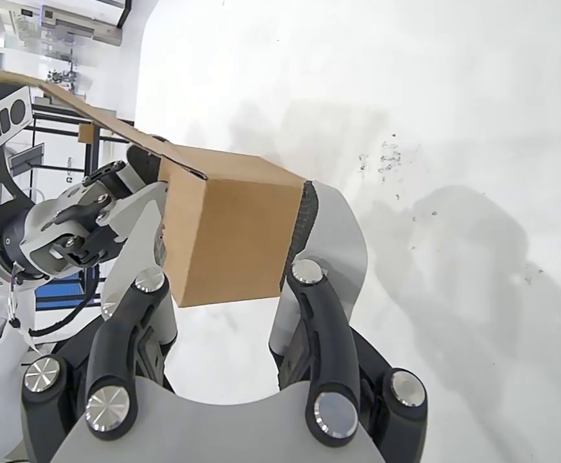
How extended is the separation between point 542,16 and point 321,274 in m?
0.12

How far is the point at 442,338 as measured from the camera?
141mm

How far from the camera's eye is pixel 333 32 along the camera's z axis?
0.18m

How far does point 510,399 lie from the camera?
12.1 centimetres

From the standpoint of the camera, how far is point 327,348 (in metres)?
0.07

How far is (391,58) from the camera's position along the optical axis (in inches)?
6.07

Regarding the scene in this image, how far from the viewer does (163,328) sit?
0.281 feet

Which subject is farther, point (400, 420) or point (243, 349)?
point (243, 349)

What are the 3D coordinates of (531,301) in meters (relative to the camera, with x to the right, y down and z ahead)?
(0.086, 0.024, 0.116)

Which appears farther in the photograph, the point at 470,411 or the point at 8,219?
the point at 8,219

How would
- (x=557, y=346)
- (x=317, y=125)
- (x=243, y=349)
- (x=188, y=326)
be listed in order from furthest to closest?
(x=188, y=326) > (x=243, y=349) > (x=317, y=125) > (x=557, y=346)

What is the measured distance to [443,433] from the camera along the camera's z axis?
0.14 metres

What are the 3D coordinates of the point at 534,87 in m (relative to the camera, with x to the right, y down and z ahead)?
(0.090, -0.050, 0.111)

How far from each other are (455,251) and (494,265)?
1.5cm

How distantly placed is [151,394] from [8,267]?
240 millimetres

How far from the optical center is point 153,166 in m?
0.23

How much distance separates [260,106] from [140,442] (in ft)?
0.78

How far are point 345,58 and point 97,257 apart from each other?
0.675 feet

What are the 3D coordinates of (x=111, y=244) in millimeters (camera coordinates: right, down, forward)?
(-119, 11, 202)

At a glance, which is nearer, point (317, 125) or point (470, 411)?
point (470, 411)

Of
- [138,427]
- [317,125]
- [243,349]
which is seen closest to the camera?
[138,427]

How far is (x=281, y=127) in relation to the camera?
0.23m

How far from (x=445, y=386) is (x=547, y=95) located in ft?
0.39
